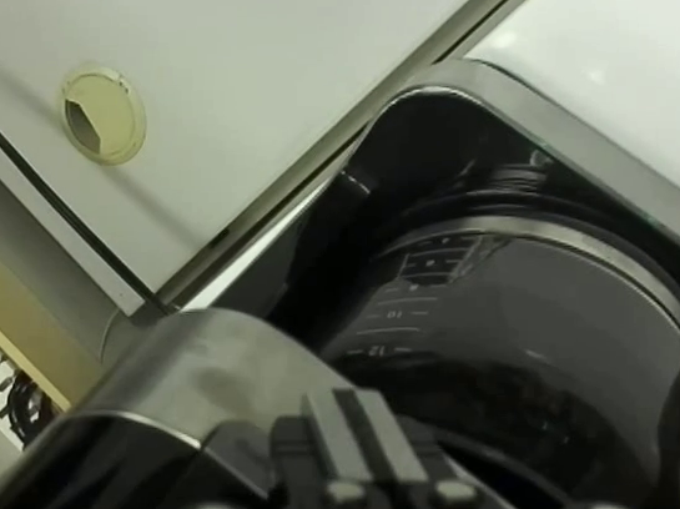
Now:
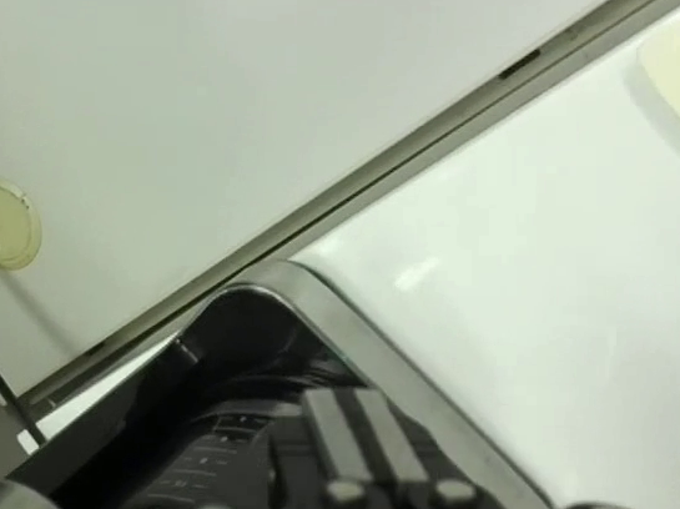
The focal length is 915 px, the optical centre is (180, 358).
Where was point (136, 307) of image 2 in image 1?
[262, 182]
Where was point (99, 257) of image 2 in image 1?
[212, 132]
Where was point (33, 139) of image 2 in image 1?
[121, 11]
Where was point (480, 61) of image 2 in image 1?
out of view
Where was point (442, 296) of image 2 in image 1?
[665, 62]
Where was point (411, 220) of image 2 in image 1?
out of view
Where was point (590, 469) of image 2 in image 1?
out of view
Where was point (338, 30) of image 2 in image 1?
out of view
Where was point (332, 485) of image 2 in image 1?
on the gripper
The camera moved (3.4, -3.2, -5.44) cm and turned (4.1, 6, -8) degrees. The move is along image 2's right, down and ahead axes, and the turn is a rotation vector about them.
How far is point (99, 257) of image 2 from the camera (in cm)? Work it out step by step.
Match in image 1: (212, 132)
Lens distortion: small
Corrected for the turn = (212, 132) rotated by (-4.1, -6, 8) degrees = (143, 200)
Disparity in y = 200 - 257 = -57 px
Pixels from centre = 200 - 358 = -158 px
Depth = (focal length · move down - pixels from centre · move ahead) / disparity = (915 · (-3.2) - (-158) · (-5.44)) / (-57) = (-2928 - 859.52) / (-57) = -3787.52 / (-57) = 66.4 cm
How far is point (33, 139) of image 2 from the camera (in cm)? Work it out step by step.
Match in image 1: (121, 11)
Lens distortion: small
Corrected for the turn = (121, 11) rotated by (-4.1, -6, 8) degrees = (71, 70)
Disparity in y = 70 - 139 = -69 px
Pixels from centre = 70 - 358 = -288 px
Depth = (focal length · move down - pixels from centre · move ahead) / disparity = (915 · (-3.2) - (-288) · (-5.44)) / (-69) = (-2928 - 1566.72) / (-69) = -4494.72 / (-69) = 65.1 cm
